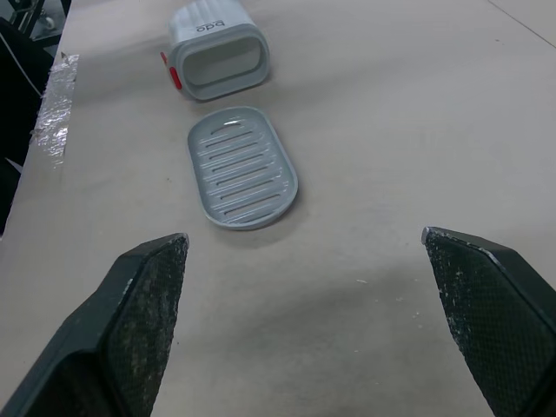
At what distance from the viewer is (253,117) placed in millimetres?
226

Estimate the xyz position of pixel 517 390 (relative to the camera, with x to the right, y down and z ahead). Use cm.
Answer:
(4.5, 3.4, 6.4)

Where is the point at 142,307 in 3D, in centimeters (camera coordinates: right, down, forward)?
(-2.8, 2.0, 6.8)

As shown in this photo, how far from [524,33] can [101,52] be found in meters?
0.357

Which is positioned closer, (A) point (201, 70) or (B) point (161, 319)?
(B) point (161, 319)

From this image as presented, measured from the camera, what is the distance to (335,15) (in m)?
0.299

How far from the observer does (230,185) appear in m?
0.194

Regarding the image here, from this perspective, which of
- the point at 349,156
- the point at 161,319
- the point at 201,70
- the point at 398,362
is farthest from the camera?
the point at 201,70

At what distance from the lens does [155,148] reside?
0.737ft

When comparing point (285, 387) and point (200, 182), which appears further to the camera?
point (200, 182)

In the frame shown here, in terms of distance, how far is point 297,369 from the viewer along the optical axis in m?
0.133

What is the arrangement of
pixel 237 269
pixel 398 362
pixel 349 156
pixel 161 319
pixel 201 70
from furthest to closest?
pixel 201 70
pixel 349 156
pixel 237 269
pixel 398 362
pixel 161 319

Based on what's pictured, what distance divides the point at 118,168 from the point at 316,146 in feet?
0.416

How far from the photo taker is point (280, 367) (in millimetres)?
134

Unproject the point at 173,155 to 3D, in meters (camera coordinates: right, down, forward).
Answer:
(-0.068, -0.035, 0.218)

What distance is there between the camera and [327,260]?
15.9 cm

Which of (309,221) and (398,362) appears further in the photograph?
(309,221)

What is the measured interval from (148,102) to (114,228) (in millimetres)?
116

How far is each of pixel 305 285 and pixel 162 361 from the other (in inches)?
3.33

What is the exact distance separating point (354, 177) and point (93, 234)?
147 millimetres

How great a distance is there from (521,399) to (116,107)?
0.938ft

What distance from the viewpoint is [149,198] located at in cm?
19.8

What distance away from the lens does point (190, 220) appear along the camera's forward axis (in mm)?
184
